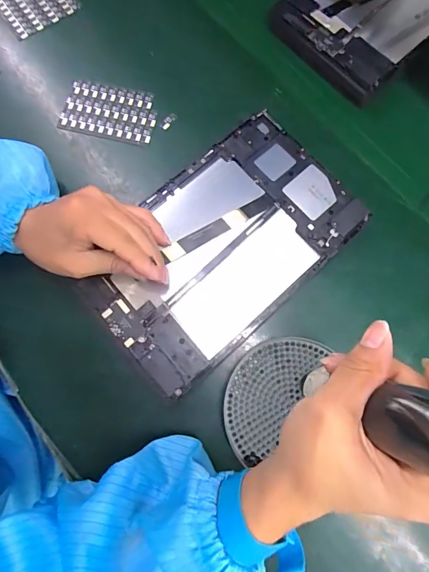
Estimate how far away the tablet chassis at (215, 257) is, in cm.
33.5
